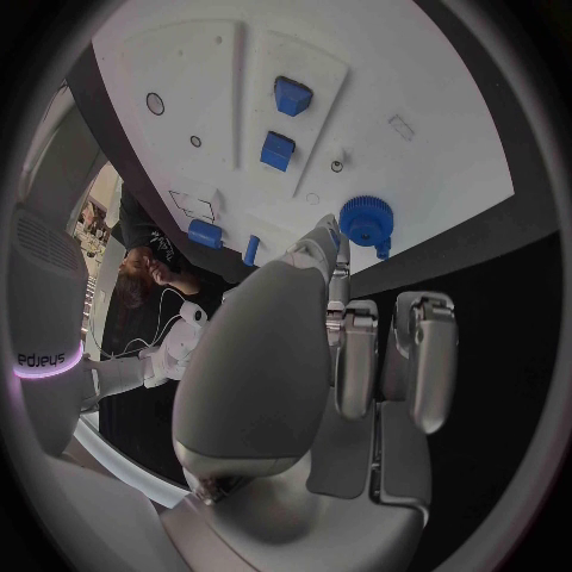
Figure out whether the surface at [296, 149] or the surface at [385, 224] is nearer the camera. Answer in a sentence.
The surface at [296, 149] is the nearer one.
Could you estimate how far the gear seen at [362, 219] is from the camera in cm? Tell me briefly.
Looks like 14.5 cm.
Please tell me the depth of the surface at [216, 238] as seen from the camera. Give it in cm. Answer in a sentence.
The surface at [216, 238] sits about 26.9 cm away.
